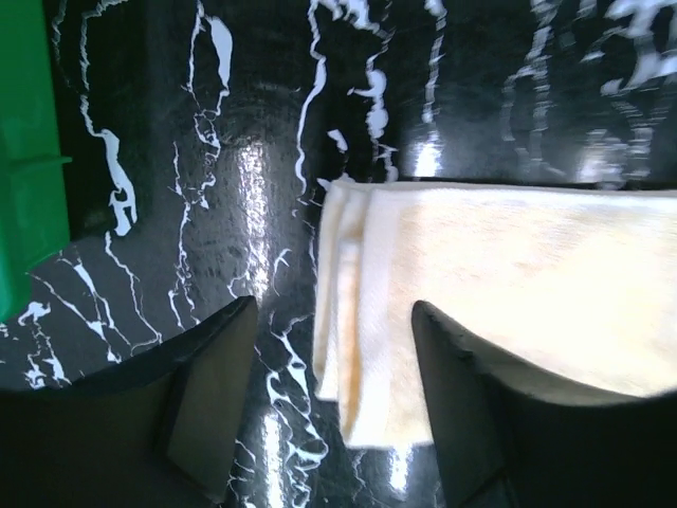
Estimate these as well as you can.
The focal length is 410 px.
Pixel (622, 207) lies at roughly 19.1cm from the camera.
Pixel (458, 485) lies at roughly 9.8cm from the camera.
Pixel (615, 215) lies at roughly 19.2cm from the camera.
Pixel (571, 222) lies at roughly 19.3cm from the camera.
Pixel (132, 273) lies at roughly 22.0cm from the camera.
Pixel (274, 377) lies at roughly 24.1cm from the camera.
